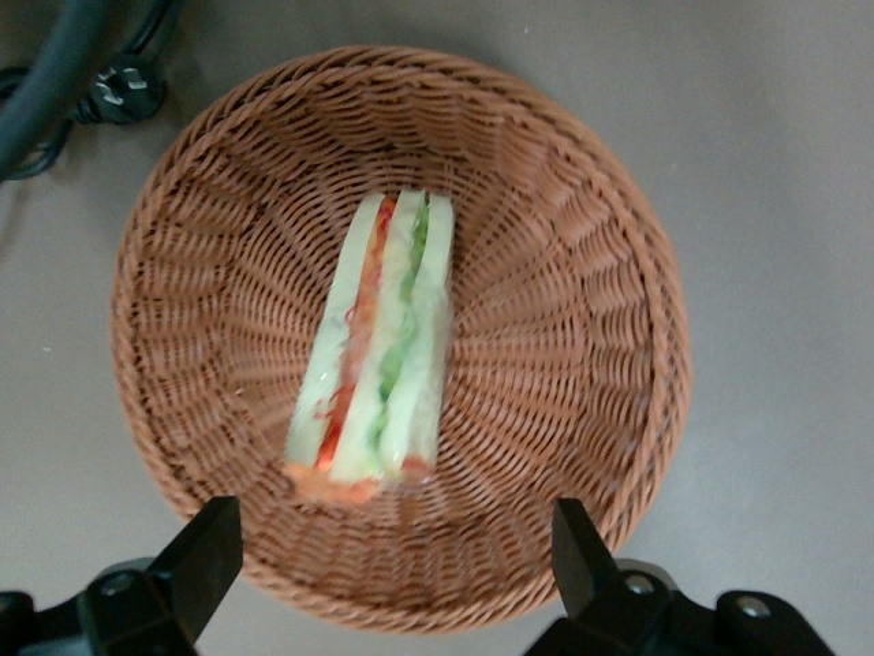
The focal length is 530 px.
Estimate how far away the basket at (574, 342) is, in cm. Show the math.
Physical size ≈ 28.8 cm
Opposite edges: (176, 511), (621, 167)
Apparent size = √((621 − 176)² + (511 − 167)²) = 562 px
Depth = focal length × physical size ÷ apparent size = 530 × 28.8 ÷ 562 = 27.2 cm
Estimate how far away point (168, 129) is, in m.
0.313
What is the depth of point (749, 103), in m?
0.257
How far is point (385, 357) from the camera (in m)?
0.208
